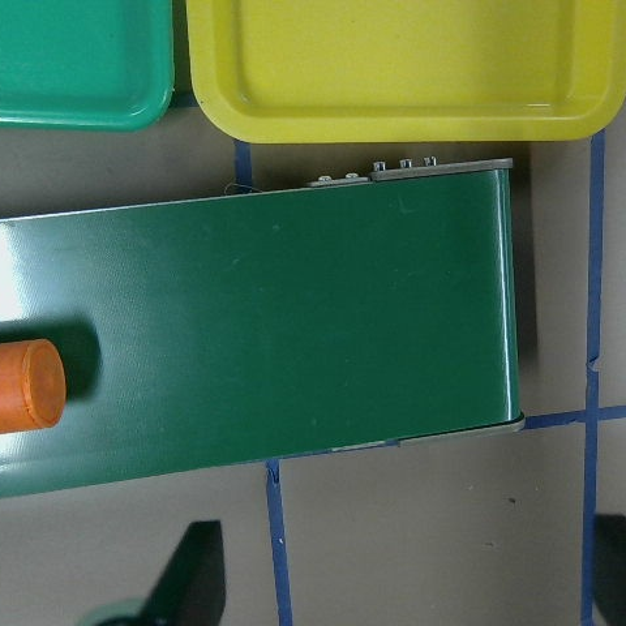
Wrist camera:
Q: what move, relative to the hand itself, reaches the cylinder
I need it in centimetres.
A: Left: 18.5 centimeters; up: 1.0 centimeters; forward: 13.5 centimeters
